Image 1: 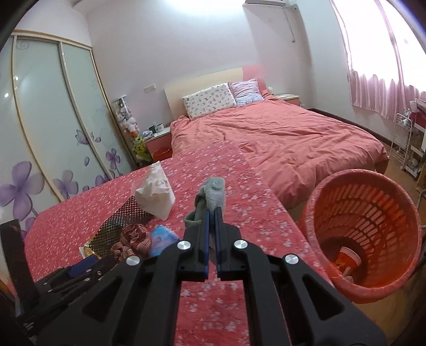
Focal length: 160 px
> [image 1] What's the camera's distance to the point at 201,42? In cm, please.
183.6
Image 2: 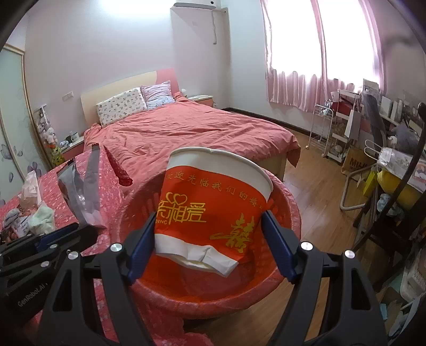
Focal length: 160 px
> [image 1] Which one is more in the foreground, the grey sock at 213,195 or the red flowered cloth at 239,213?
grey sock
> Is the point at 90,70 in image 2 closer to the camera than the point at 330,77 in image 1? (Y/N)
Y
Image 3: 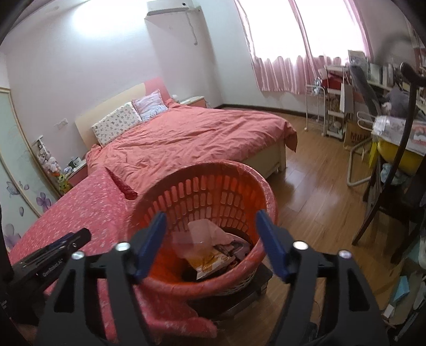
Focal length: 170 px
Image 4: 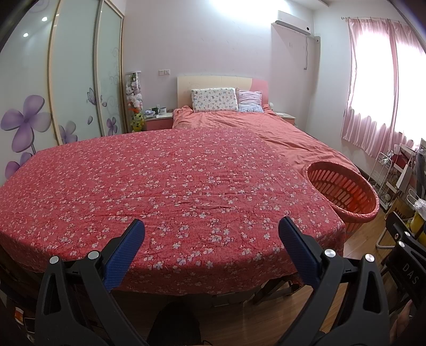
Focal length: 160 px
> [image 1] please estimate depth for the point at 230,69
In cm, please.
205.9
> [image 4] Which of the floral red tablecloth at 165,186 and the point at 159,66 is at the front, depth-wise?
floral red tablecloth at 165,186
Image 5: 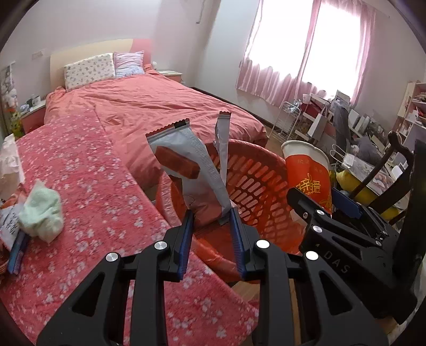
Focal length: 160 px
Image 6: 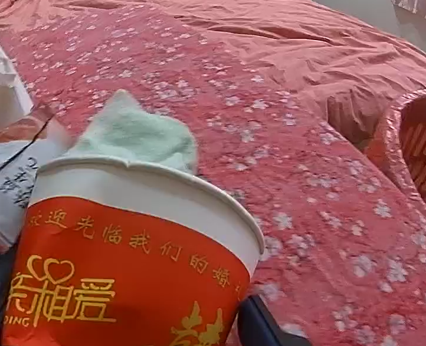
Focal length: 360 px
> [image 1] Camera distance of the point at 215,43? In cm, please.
187.1
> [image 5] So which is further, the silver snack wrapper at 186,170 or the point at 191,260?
point at 191,260
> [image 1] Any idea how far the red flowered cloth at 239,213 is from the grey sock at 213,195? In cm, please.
16.0
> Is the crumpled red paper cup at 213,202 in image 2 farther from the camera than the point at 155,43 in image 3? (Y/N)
N
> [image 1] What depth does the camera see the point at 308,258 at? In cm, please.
16.5
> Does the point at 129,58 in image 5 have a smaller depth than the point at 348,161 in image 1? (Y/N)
N
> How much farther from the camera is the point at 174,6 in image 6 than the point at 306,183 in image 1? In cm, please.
69.8
